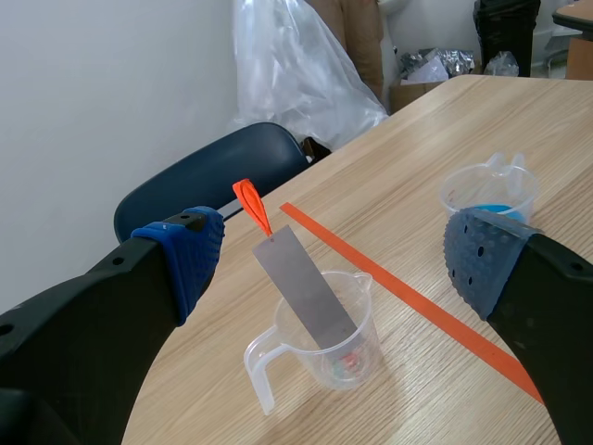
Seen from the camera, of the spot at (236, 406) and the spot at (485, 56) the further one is the spot at (485, 56).
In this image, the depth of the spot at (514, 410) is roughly 29.0 centimetres.
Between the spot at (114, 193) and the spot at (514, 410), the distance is 109.7 centimetres.
